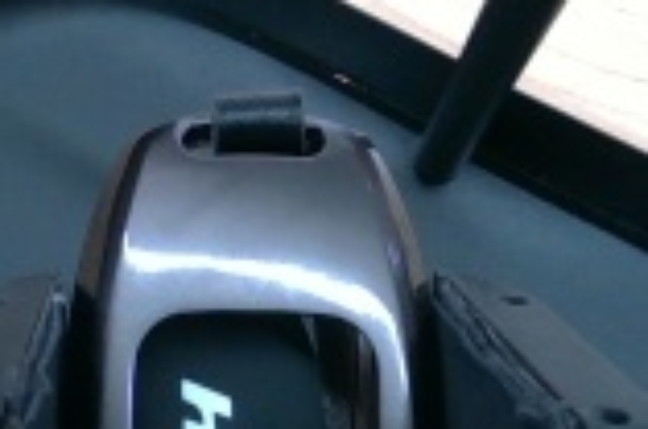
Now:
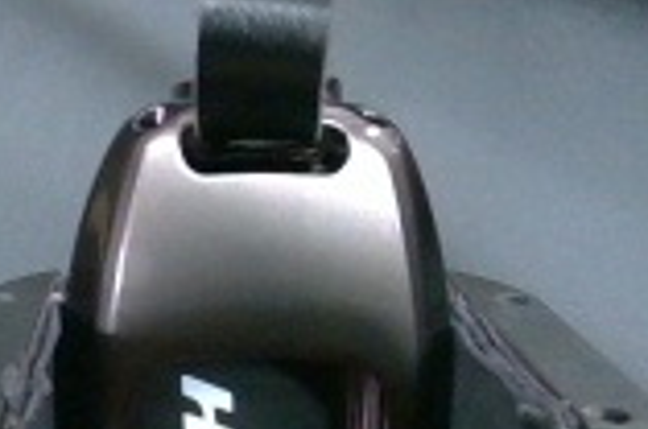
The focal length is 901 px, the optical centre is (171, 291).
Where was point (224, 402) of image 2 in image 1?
moved
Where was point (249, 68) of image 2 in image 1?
moved
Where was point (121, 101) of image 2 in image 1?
hidden
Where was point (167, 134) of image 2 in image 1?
moved
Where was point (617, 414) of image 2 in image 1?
on the gripper
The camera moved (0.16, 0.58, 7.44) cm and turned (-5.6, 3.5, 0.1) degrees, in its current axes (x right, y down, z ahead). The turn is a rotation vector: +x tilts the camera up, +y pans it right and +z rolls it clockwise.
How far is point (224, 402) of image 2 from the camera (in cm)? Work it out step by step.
Match in image 1: it moved, so can't triangulate
Depth ≈ 8.5 cm
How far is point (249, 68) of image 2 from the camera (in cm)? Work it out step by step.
Match in image 1: it moved, so can't triangulate
Depth ≈ 8.1 cm
